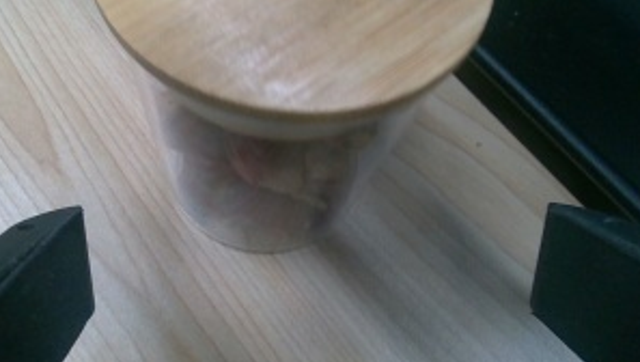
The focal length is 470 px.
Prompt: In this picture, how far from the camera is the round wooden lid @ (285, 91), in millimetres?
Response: 65 millimetres.

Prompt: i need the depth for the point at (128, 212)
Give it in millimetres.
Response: 139 millimetres.

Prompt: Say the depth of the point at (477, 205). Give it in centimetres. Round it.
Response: 16 centimetres.

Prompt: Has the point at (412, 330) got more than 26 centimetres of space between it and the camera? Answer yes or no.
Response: No.

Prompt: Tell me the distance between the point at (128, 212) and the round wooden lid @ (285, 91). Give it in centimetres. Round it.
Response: 9 centimetres.

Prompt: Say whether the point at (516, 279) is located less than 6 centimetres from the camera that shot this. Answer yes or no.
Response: No.

